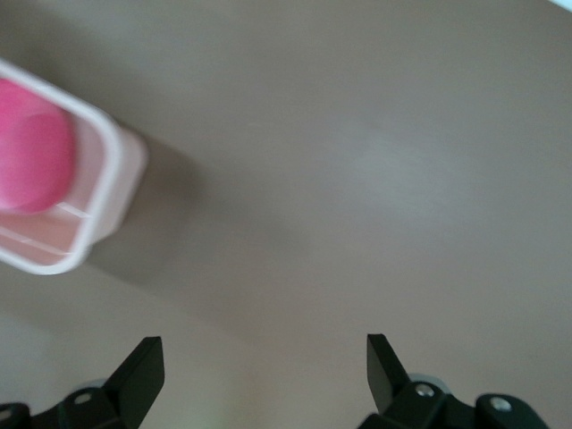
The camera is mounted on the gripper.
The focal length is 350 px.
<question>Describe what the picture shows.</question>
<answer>A robot's black gripper fingers reach in from the bottom over a smooth greyish surface, with a pale open container holding a rounded pink object partly visible at the left.</answer>
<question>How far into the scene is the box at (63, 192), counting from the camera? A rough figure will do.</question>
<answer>21 inches</answer>
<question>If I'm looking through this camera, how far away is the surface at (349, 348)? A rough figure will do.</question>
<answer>24 inches</answer>
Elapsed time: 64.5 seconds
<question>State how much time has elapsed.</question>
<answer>The elapsed time is 64.5 seconds.</answer>
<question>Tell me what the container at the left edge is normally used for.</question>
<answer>It is normally used for holding or storing small items.</answer>
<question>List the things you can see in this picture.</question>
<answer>A pale plastic container, a rounded pink object inside it, a plain greyish surface and two black gripper fingers are in view.</answer>
